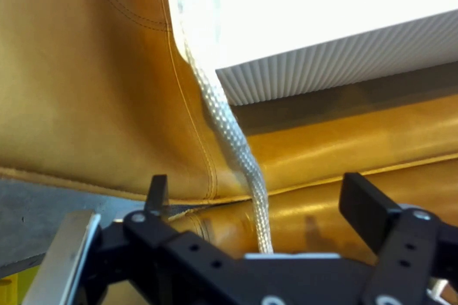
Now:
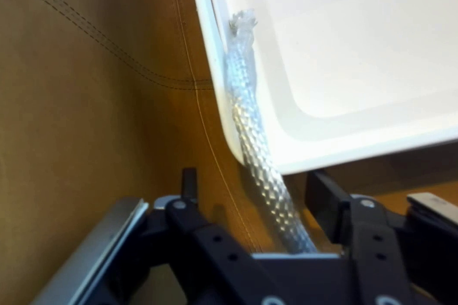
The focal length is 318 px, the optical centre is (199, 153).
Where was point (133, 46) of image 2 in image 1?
out of view
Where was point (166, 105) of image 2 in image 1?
[140, 41]
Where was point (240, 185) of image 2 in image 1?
[204, 116]
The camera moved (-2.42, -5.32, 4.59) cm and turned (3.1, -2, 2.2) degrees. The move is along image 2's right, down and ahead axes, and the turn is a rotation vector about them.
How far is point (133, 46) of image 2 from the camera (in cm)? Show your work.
Match in image 1: out of view, so can't triangulate
Estimated depth: about 28.6 cm
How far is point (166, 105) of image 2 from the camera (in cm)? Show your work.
Match in image 1: (140, 41)
Lens distortion: small
Without the rotation = (140, 41) rotated by (-3.1, 2, -2.2) degrees = (148, 63)
Disparity in y = 63 - 105 = -42 px
Pixels from centre = 63 - 153 = -90 px
Depth = (focal length * move down - pixels from centre * move ahead) / disparity = (318 * (-5.32) - (-90) * 4.59) / (-42) = (-1691.76 - (-413.1)) / (-42) = -1278.66 / (-42) = 30.4 cm
